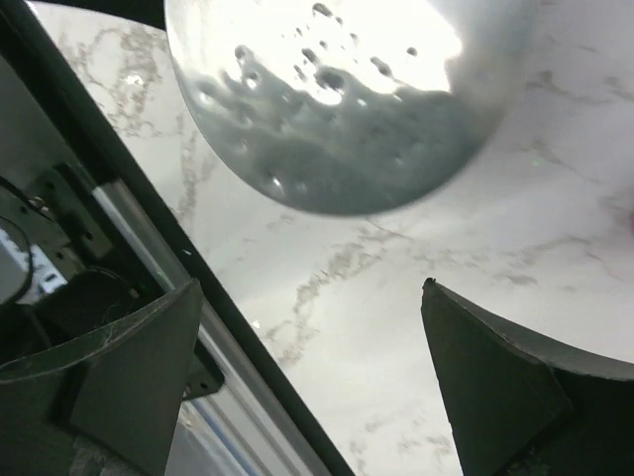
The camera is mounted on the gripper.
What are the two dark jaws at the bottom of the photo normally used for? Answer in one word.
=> Gripping
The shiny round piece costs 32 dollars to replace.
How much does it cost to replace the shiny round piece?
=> It costs 32 dollars to replace.
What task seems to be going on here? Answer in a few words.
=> Possibly handling a round metal object
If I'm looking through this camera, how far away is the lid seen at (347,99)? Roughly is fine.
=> about 9 centimetres
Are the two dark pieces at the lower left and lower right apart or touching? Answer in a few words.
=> Apart, with a gap between
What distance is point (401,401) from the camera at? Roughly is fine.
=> about 26 centimetres
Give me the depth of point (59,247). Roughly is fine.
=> about 29 centimetres
